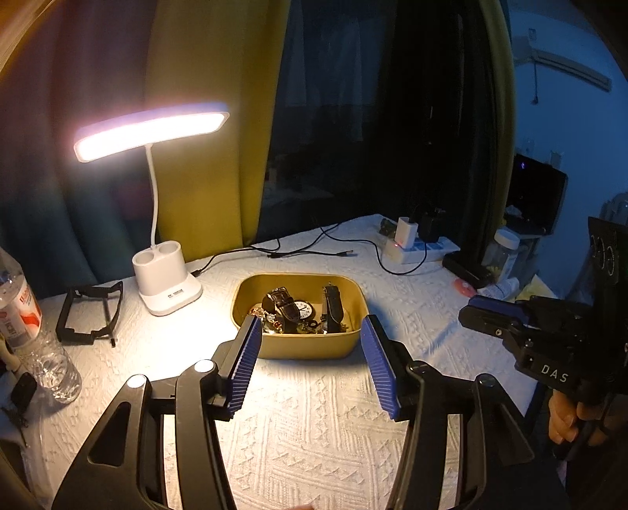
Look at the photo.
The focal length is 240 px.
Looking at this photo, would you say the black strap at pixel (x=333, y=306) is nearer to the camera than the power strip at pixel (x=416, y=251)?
Yes
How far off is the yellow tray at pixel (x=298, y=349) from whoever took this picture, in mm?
Around 262 millimeters
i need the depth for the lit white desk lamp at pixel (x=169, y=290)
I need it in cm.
Around 34.4 centimeters
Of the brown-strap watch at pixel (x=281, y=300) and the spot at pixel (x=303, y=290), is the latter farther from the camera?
Yes
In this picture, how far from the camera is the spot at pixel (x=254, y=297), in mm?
Around 344 millimeters
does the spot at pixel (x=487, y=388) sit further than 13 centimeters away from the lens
No
